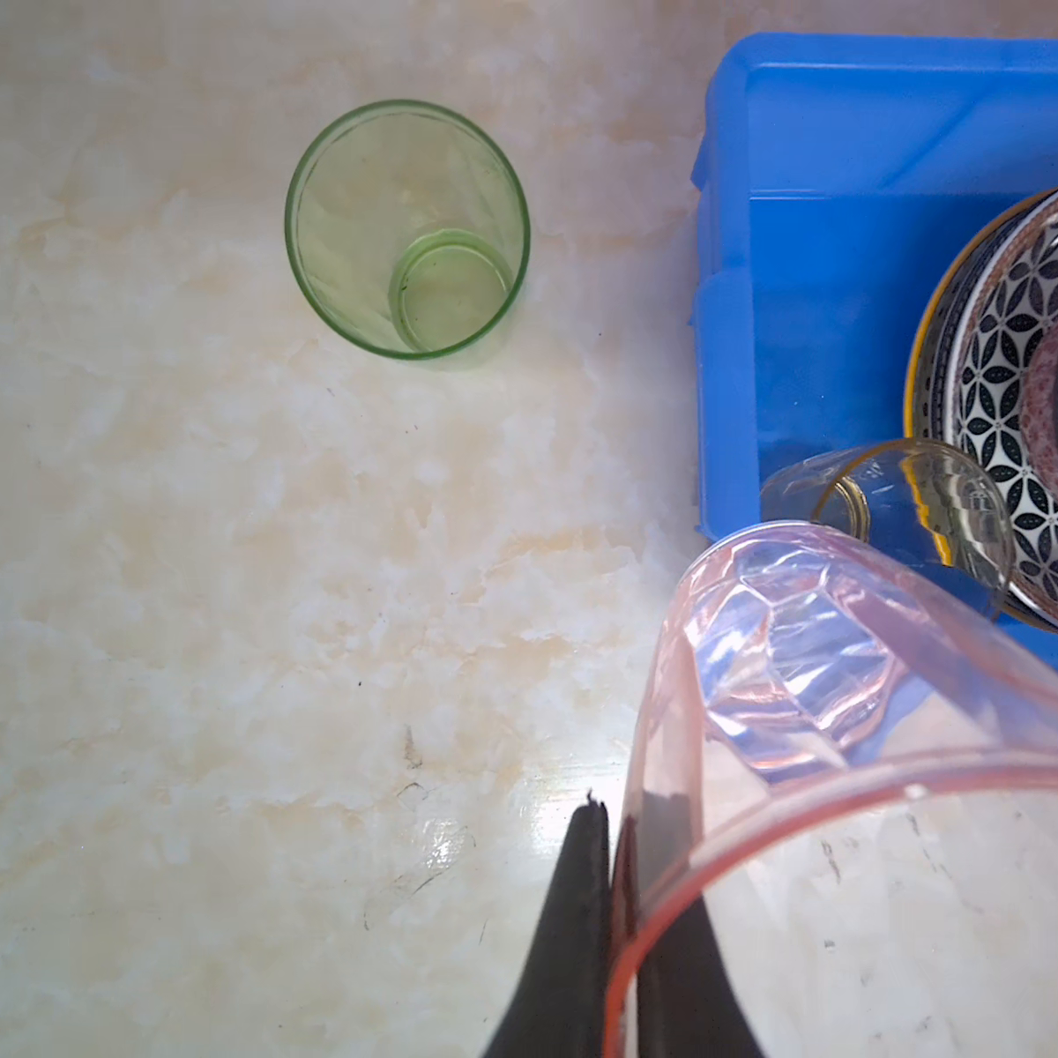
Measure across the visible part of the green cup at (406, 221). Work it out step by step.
True size ≈ 11.1 cm
Endpoints: (397, 100), (417, 358)
Size in pixels = √((417 − 397)² + (358 − 100)²) = 259 px
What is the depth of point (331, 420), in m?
0.294
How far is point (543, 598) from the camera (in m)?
0.307
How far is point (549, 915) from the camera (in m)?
0.070
